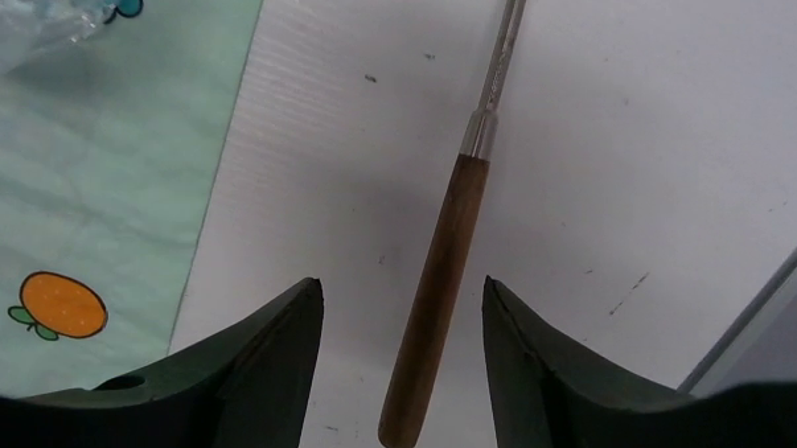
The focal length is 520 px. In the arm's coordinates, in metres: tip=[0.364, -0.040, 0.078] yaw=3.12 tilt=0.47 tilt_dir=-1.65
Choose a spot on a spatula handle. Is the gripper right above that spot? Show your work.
Spatula handle: at (418, 360)
Spot straight below the gripper: (402, 209)
Gap right in the image ~ 0.006 m
Gap up in the image ~ -0.031 m
Image right, in the arm's axes = (cos(yaw), sin(yaw)) = (cos(3.12), sin(3.12)) = (-1.000, 0.022)
Image up, in the arm's axes = (-sin(yaw), cos(yaw)) = (-0.022, -1.000)
Move = gap right * image right + gap up * image up = 0.006 * (-1.000, 0.022) + (-0.031) * (-0.022, -1.000) = (-0.005, 0.031) m
Goal = tip + move = (0.364, -0.040) + (-0.005, 0.031) = (0.359, -0.009) m
Length of the move = sqrt((-0.005)**2 + 0.031**2) = 0.031 m
Lined up (within 0.02 m)? 0.031 >= 0.02, so no
